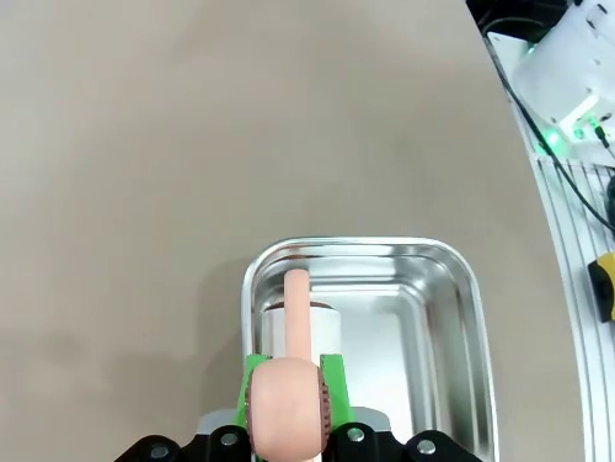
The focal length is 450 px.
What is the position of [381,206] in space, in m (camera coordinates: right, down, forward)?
(0.052, -0.017, 0.308)

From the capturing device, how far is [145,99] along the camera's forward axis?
12.46 inches

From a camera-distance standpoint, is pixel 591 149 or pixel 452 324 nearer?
pixel 452 324

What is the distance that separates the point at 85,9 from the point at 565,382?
1.690 feet

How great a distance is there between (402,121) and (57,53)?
0.980 feet

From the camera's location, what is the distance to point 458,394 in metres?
0.235

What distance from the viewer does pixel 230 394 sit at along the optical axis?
244 mm

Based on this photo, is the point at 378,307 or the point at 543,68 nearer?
the point at 378,307

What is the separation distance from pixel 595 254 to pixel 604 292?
2.49 inches

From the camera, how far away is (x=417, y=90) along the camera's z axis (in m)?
0.360

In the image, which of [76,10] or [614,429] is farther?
[614,429]

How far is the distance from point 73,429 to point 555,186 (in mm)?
597

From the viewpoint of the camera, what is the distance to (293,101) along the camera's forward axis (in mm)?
334

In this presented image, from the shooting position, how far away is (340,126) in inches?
13.03

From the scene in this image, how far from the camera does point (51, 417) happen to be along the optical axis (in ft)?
0.719

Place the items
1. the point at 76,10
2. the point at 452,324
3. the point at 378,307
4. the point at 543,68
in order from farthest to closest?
the point at 543,68 > the point at 76,10 > the point at 378,307 > the point at 452,324

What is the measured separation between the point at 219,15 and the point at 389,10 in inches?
6.45

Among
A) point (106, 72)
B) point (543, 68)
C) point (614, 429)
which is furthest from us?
point (543, 68)

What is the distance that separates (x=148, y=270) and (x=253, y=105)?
0.146 metres

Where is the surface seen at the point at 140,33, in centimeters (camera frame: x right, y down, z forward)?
(-14.1, -17.3, 34.4)

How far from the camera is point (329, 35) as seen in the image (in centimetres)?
37.2

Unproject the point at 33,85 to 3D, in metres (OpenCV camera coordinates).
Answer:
(-0.224, -0.125, 0.309)

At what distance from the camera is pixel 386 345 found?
0.269 meters
